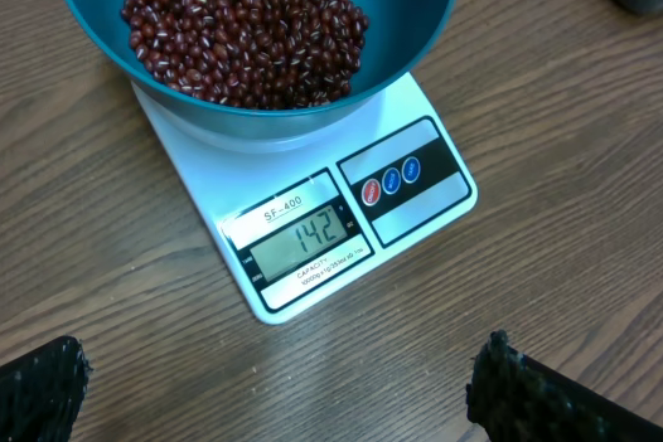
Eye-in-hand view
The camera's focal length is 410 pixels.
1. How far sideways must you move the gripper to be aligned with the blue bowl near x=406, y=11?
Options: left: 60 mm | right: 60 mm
right: 60 mm
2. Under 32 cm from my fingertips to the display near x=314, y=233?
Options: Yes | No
Yes
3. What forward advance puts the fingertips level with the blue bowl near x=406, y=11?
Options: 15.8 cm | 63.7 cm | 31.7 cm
15.8 cm
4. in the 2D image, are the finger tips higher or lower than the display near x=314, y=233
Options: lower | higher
lower
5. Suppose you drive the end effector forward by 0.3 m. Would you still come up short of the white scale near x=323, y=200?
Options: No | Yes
No
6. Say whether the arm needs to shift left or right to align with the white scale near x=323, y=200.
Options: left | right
right
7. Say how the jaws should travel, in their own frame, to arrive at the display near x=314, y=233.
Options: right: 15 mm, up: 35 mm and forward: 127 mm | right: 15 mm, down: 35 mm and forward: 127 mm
right: 15 mm, down: 35 mm and forward: 127 mm
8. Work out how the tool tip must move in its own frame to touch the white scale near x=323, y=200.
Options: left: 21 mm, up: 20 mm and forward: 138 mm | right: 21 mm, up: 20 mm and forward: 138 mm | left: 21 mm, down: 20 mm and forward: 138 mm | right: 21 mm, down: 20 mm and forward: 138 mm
right: 21 mm, down: 20 mm and forward: 138 mm
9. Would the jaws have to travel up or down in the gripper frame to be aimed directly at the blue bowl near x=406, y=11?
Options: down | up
up
